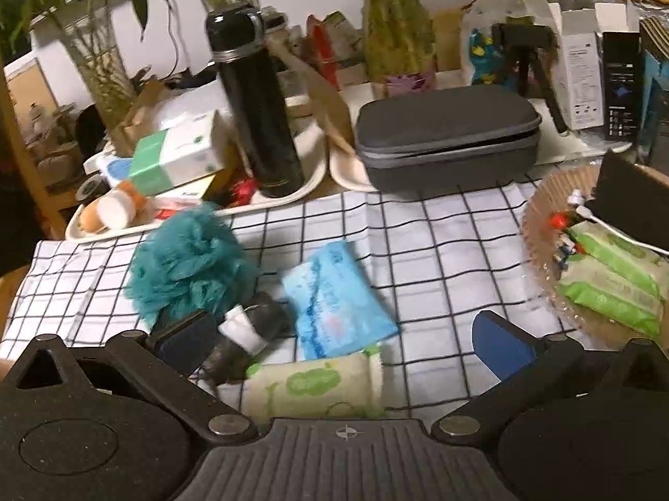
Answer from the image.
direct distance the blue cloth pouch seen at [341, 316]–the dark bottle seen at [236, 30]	29.6 centimetres
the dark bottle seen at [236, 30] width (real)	6.0 centimetres
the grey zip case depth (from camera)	38.1 centimetres
